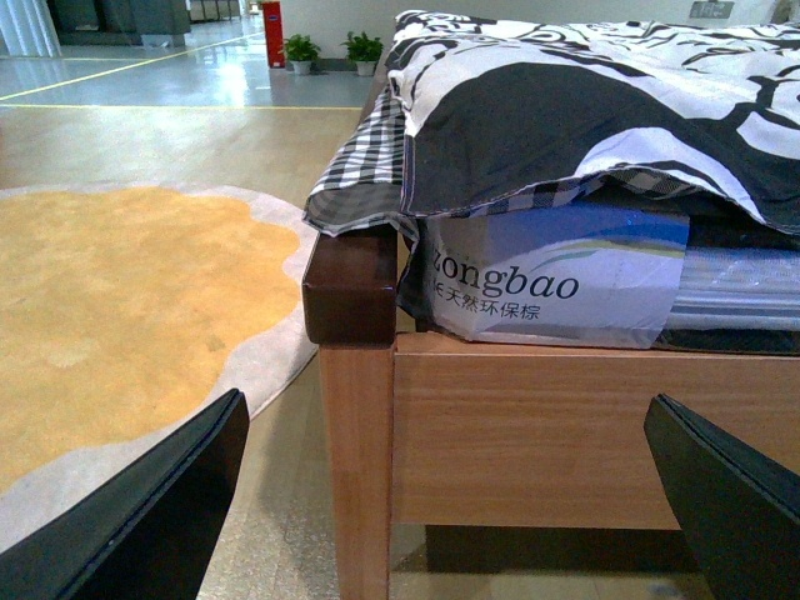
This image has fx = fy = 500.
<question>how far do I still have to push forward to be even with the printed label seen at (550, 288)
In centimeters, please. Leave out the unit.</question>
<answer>13.9</answer>
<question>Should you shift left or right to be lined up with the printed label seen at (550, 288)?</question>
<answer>right</answer>
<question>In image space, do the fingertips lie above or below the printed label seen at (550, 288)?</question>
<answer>below</answer>
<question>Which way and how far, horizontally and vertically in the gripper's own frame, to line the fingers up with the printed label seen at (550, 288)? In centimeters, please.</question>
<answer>right 6.5 and down 4.5</answer>
